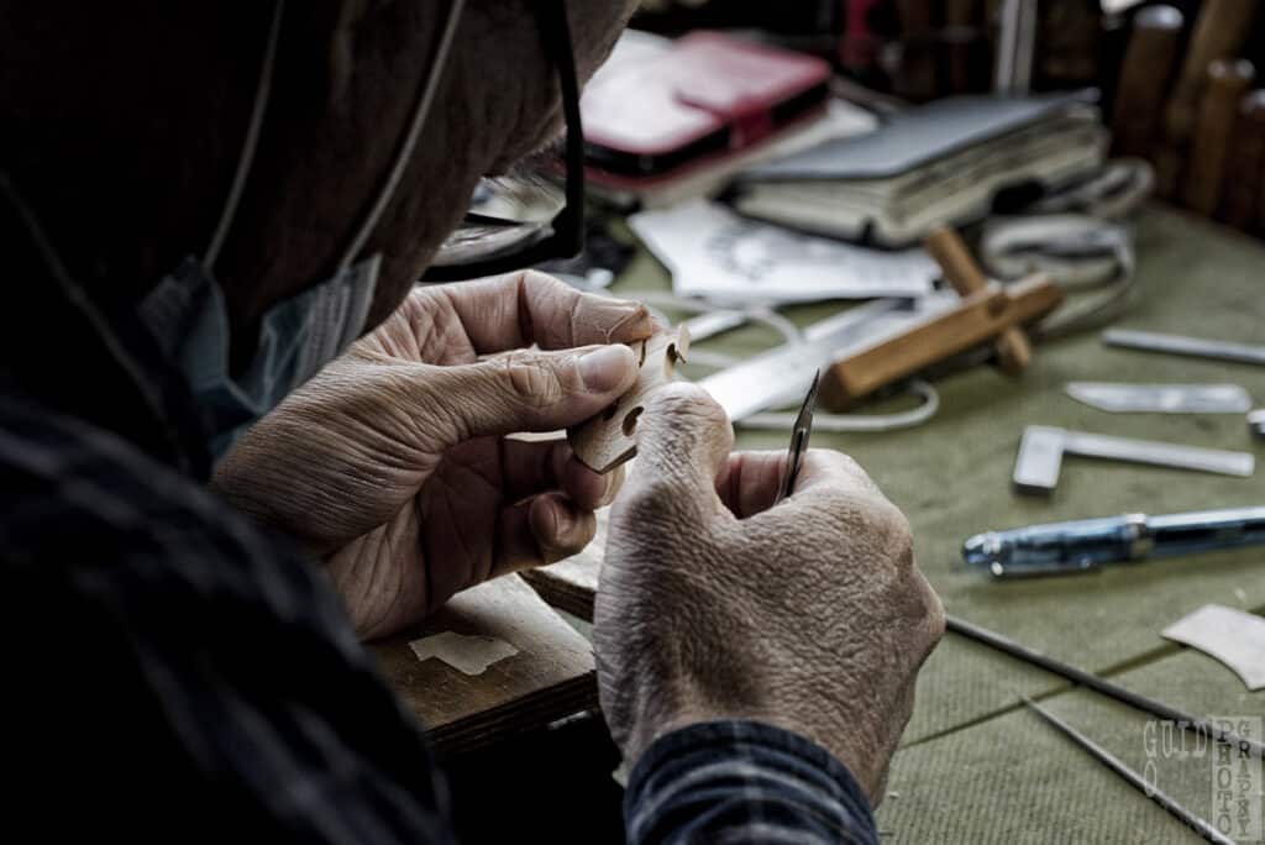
camera to the wooden work block at x=489, y=667 distance pls -> About 704 millimetres
Depth reading at the white paper scrap at x=771, y=258? -> About 1113 millimetres
Depth check: is the small carving knife at x=798, y=439 in front of the spot at pixel x=381, y=62 from the camera's point of view? -> Nope
is the spot at pixel x=466, y=404 behind the wooden clamp at x=938, y=337 depth-wise -> Nope
